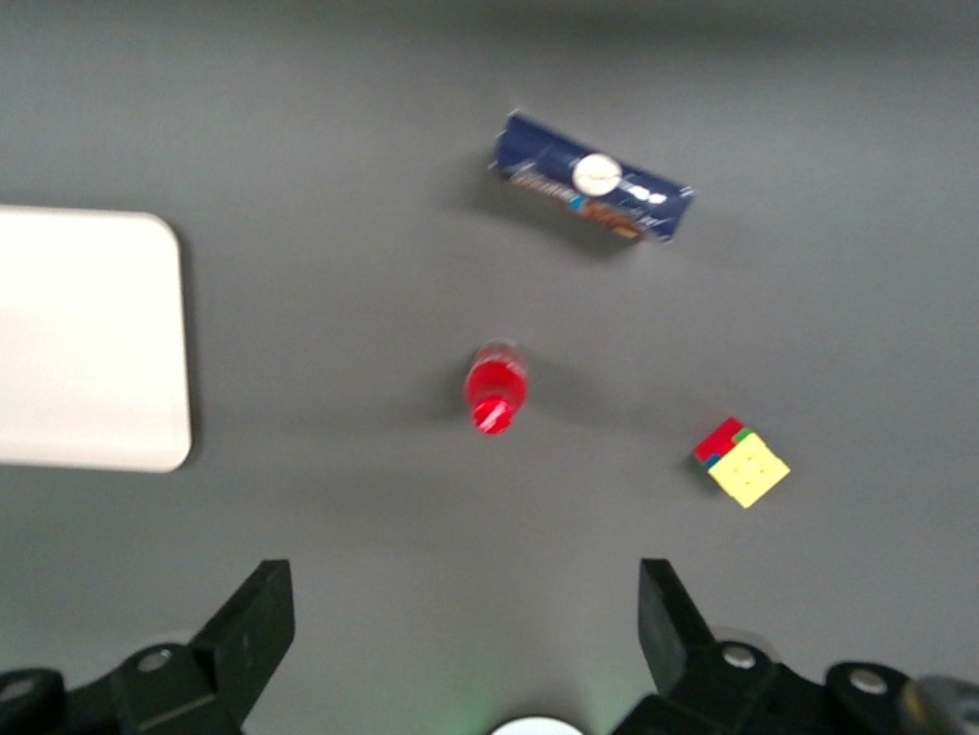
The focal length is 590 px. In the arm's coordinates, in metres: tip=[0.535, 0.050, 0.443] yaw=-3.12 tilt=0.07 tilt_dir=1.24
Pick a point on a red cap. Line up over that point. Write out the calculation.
Red cap: pixel (493, 414)
Going straight down, the gripper lands at: (500, 332)
Offset right in the picture ≈ -0.001 m
Offset up in the picture ≈ -0.034 m
Picture right, in the arm's axes = (cos(yaw), sin(yaw)) = (cos(-3.12), sin(-3.12)) = (-1.000, -0.022)
Picture up, in the arm's axes = (-sin(yaw), cos(yaw)) = (0.022, -1.000)
Move = offset right × picture right + offset up × picture up = -0.001 × (-1.000, -0.022) + (-0.034) × (0.022, -1.000) = (0.000, 0.034) m
Goal = tip + move = (0.535, 0.050) + (0.000, 0.034) = (0.535, 0.084) m
Distance to move = √(0.000² + 0.034²) = 0.034 m
Lined up before the move (within 0.02 m)? 0.034 ≥ 0.02, so no
